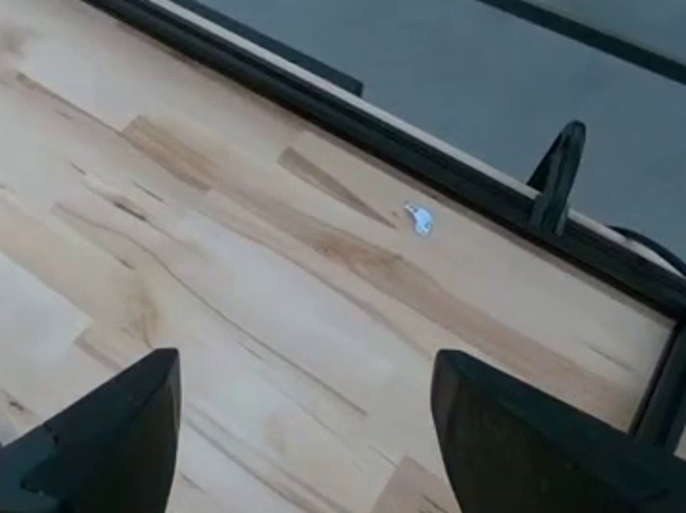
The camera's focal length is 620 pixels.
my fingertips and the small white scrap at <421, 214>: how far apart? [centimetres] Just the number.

36.7

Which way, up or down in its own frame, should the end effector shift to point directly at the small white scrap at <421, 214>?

down

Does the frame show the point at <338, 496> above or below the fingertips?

below

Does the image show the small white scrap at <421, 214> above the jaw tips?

yes

